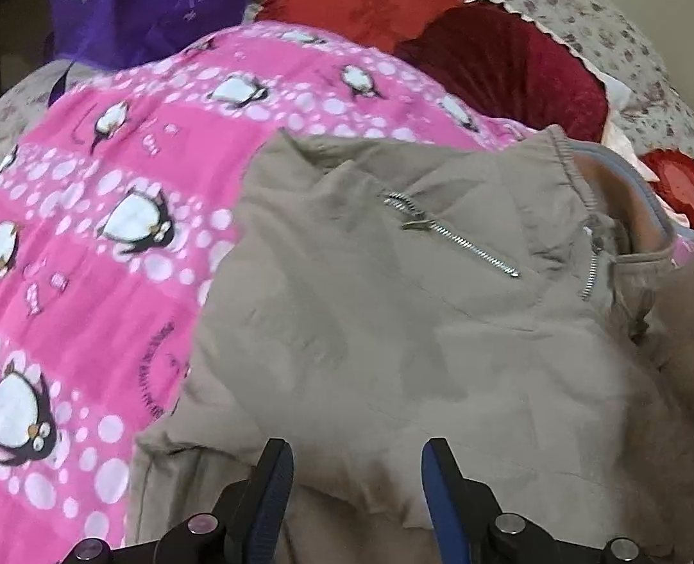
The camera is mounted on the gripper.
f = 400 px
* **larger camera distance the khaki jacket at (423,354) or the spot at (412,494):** The khaki jacket at (423,354).
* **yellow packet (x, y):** Not visible.
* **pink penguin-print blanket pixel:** (38,316)
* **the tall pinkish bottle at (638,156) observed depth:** Not visible.
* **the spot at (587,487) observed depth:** 164 millimeters.
